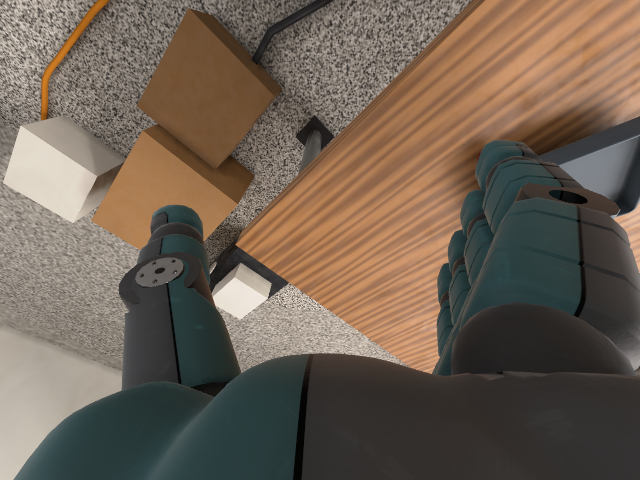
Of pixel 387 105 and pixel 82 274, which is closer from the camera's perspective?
pixel 387 105

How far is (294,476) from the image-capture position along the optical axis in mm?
23

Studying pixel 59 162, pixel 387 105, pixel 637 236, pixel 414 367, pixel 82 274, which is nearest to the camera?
pixel 387 105

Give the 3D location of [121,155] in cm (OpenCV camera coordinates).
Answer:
(-100.4, -42.7, 135.6)

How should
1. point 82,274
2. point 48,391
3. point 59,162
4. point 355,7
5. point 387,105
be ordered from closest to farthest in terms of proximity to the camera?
1. point 387,105
2. point 355,7
3. point 59,162
4. point 82,274
5. point 48,391

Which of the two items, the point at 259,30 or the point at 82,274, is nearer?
the point at 259,30

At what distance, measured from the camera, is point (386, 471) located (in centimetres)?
2.3

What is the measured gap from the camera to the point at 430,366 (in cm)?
79.5

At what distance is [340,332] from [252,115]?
1.695 meters

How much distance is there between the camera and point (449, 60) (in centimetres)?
36.4

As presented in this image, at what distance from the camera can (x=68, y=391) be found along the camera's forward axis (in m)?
2.250

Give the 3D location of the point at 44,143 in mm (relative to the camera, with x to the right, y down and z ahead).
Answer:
(-1142, -400, 1111)

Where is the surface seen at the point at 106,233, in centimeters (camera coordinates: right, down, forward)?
(-130.6, -4.0, 164.0)

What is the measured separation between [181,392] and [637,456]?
0.209ft

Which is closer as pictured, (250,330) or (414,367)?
(414,367)

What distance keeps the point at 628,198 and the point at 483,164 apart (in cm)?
52.9

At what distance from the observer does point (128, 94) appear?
119.5 cm

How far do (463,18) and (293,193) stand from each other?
0.337 m

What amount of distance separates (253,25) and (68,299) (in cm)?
227.7

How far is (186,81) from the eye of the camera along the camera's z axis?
96.6cm

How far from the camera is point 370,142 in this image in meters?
0.430

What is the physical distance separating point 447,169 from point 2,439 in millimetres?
3214

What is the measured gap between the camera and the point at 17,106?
4.060 ft
